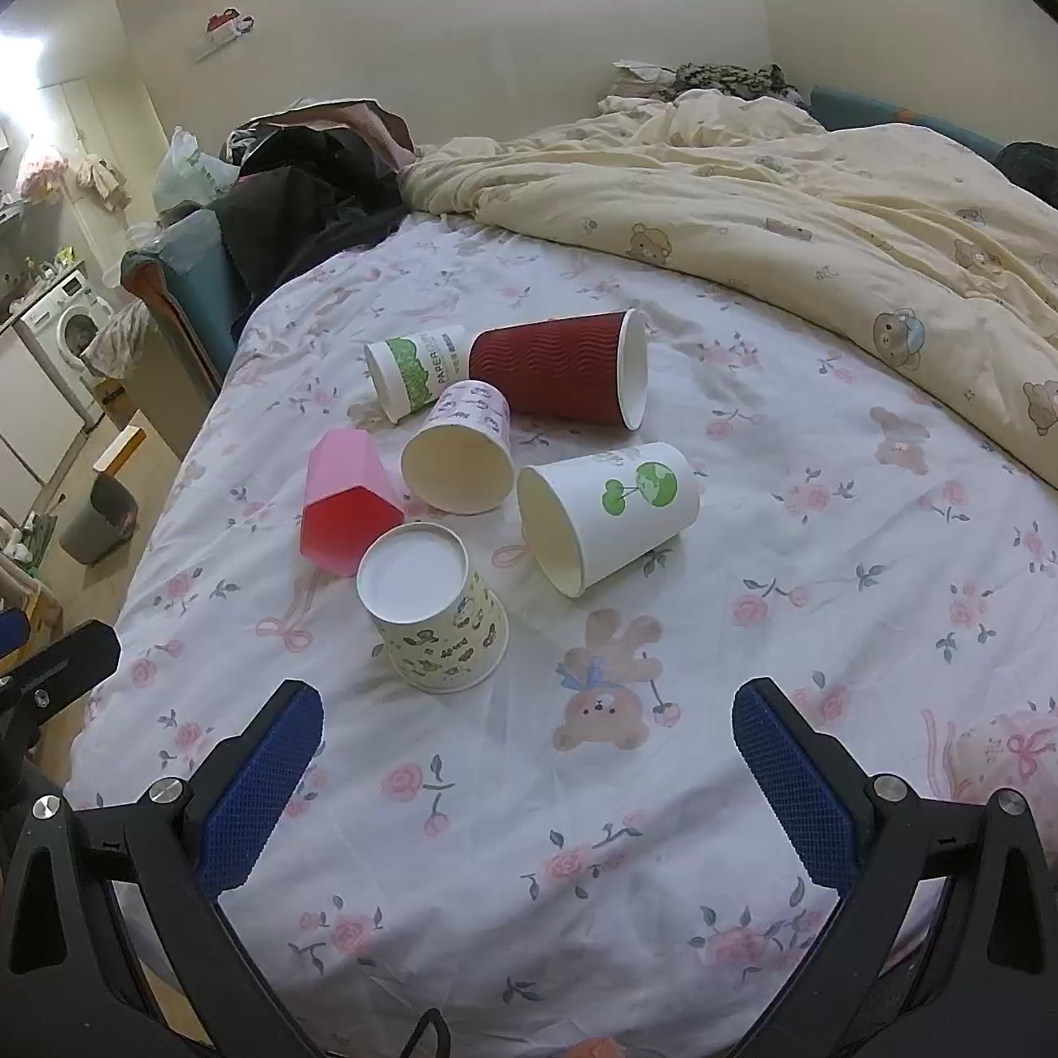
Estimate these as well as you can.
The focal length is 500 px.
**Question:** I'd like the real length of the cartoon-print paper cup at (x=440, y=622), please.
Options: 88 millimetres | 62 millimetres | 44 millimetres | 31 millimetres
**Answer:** 88 millimetres

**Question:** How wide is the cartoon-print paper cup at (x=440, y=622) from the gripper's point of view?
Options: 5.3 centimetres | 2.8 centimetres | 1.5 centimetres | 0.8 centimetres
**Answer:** 5.3 centimetres

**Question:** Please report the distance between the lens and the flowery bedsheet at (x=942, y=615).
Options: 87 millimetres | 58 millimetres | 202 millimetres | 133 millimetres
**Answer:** 202 millimetres

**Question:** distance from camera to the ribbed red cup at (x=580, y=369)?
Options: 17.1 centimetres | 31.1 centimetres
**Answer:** 31.1 centimetres

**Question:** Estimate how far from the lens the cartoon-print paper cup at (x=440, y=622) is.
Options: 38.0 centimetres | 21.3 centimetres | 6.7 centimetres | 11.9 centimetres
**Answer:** 21.3 centimetres

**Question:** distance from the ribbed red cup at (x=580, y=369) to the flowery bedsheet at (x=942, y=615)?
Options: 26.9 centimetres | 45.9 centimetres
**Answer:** 26.9 centimetres

